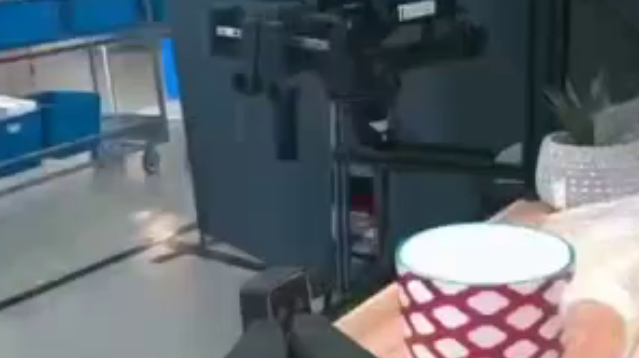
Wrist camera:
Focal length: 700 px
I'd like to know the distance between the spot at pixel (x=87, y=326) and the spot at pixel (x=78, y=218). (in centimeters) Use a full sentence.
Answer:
The direct distance between the spot at pixel (x=87, y=326) and the spot at pixel (x=78, y=218) works out to 101.7 cm.
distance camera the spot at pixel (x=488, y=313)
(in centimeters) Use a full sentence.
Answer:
The range from the camera to the spot at pixel (x=488, y=313) is 33.2 cm.
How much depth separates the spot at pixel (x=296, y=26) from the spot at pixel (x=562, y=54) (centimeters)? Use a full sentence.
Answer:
With the spot at pixel (x=296, y=26) set to zero depth, the spot at pixel (x=562, y=54) sits at 13.4 cm.
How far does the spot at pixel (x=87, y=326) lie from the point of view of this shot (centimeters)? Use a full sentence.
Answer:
The camera sees the spot at pixel (x=87, y=326) at a depth of 212.0 cm.
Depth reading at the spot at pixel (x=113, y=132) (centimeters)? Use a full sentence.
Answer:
Looking through the camera, the spot at pixel (x=113, y=132) is about 365.6 cm away.
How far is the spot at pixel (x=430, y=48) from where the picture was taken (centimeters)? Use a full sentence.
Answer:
From where the picture was taken, the spot at pixel (x=430, y=48) is about 66.6 cm away.
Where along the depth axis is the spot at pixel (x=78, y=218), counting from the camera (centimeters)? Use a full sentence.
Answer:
The distance from the camera to the spot at pixel (x=78, y=218) is 303.1 cm.
